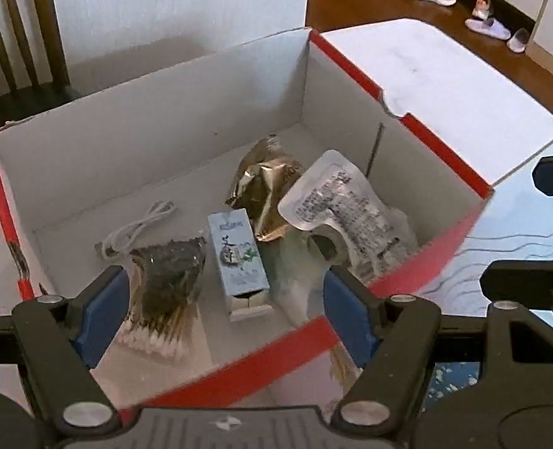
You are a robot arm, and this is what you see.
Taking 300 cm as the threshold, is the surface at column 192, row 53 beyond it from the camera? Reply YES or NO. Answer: NO.
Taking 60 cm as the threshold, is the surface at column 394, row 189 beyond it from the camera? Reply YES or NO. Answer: NO.
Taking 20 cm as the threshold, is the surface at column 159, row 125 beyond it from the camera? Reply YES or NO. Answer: YES.
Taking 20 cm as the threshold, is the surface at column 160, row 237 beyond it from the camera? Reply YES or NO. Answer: YES.
